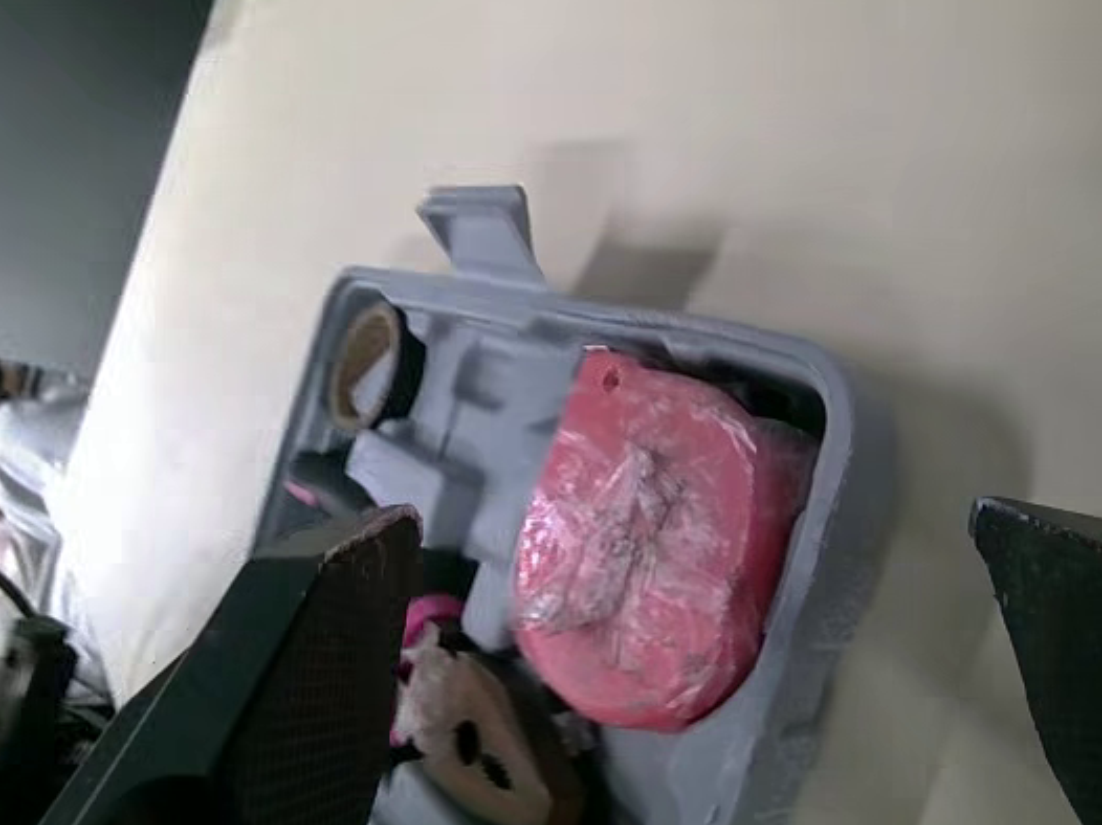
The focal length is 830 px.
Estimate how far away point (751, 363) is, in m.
0.127
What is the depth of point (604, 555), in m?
0.138
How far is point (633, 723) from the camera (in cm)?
12.7
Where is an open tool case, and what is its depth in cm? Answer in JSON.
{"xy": [843, 484], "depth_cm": 11.0}
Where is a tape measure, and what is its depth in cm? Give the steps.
Position in the image: (648, 528)
Edges: (593, 719), (711, 385)
Size in pixels = sqrt((711 - 593)^2 + (719 - 385)^2) = 354 px
Real size ≈ 5.7 cm
Depth = focal length * real size / size in pixels = 830 * 5.7 / 354 = 13.4 cm
